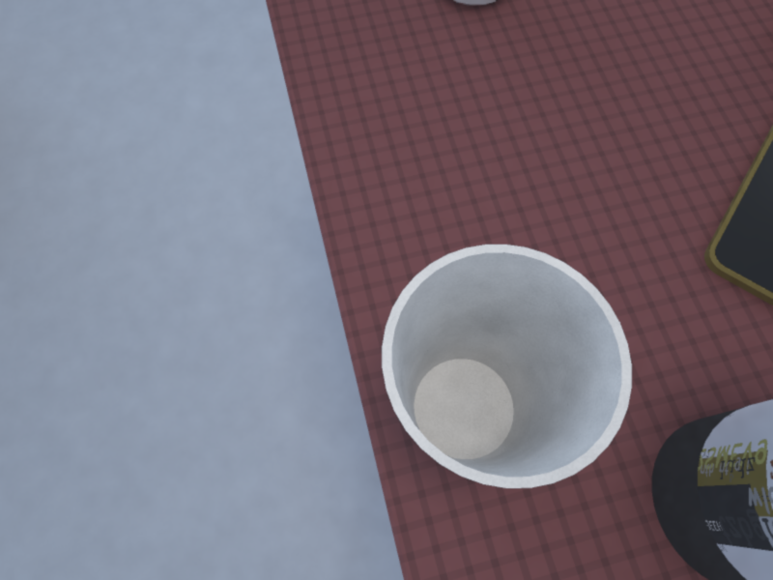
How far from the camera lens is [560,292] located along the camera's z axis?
0.186 metres

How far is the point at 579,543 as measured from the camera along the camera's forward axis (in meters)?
0.241

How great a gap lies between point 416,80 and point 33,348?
1.093 m

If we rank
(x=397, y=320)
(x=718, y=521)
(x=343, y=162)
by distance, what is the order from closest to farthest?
(x=397, y=320), (x=718, y=521), (x=343, y=162)

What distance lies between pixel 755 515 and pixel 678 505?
49mm

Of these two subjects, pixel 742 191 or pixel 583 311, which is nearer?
pixel 583 311

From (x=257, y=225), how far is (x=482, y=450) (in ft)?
3.377

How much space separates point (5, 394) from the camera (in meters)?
1.064

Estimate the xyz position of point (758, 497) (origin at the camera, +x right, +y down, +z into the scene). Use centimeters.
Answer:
(12.3, 6.9, 17.8)

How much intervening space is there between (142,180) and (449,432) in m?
1.200

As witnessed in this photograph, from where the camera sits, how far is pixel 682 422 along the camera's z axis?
0.261 m

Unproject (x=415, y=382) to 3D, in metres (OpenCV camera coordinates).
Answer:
(0.014, 0.043, 0.252)

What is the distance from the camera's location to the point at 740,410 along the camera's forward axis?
0.219 m

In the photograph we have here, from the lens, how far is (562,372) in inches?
8.12

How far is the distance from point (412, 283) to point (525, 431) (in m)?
0.099

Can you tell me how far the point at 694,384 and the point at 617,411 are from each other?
0.137 metres

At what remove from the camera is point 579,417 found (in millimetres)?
184

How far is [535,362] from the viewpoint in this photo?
22.7cm

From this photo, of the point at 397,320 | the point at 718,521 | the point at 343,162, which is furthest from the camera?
the point at 343,162

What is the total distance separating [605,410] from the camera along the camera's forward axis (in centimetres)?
16.7

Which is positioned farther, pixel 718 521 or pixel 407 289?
pixel 718 521

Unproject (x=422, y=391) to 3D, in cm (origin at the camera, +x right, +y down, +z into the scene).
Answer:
(1.8, 5.0, 26.2)

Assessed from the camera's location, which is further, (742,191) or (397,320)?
(742,191)
